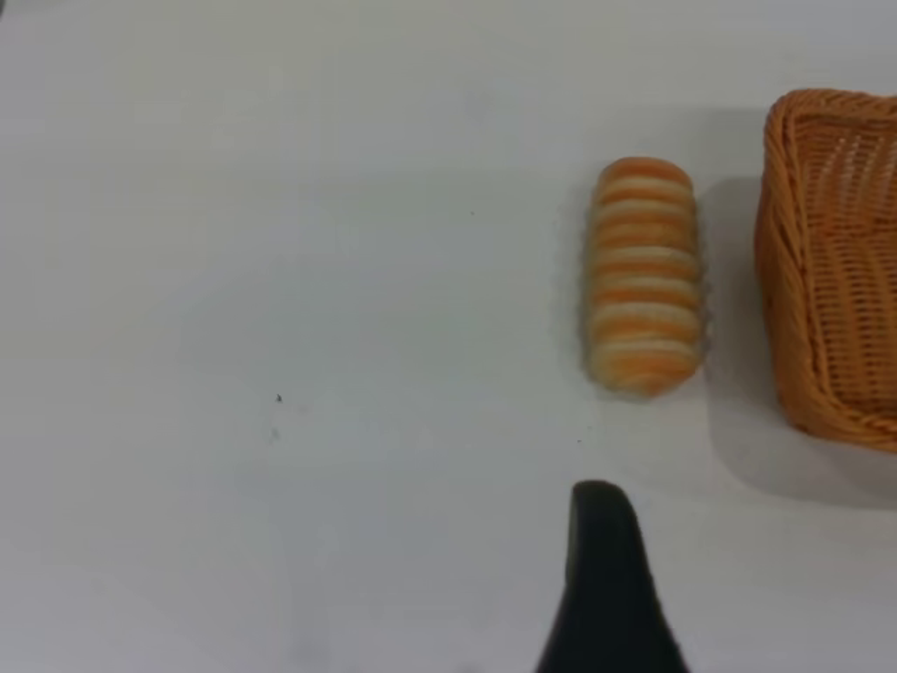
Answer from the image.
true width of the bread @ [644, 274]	6.7 centimeters
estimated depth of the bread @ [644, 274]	47.2 centimeters
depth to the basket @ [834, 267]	49.5 centimeters
